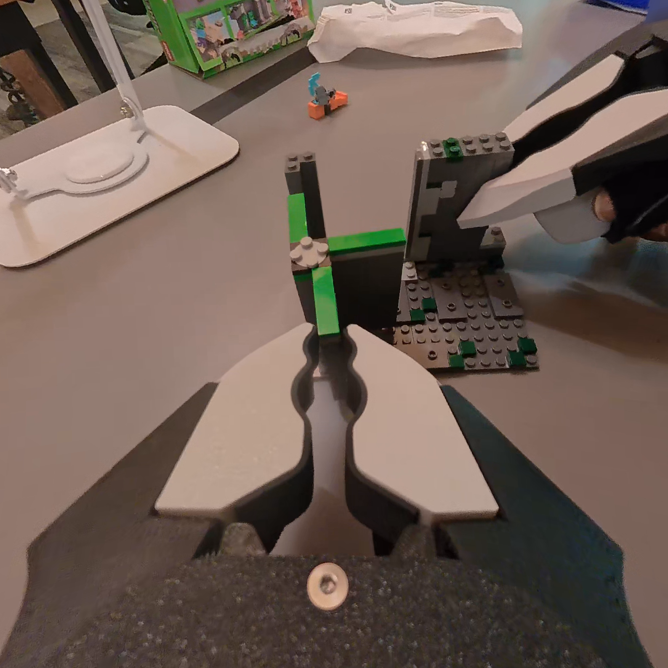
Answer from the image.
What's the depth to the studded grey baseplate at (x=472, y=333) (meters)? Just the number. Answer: 0.197
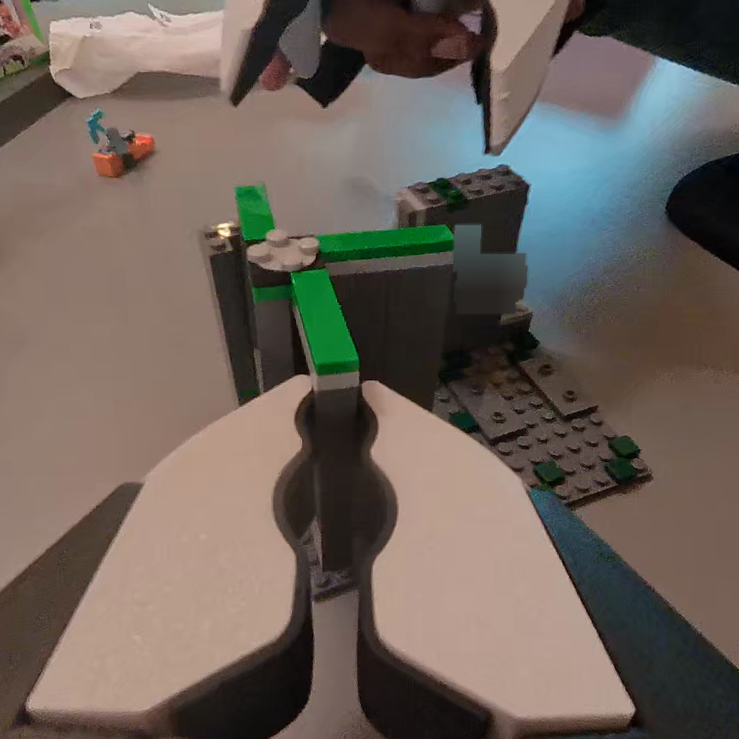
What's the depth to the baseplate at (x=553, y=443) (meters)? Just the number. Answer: 0.230
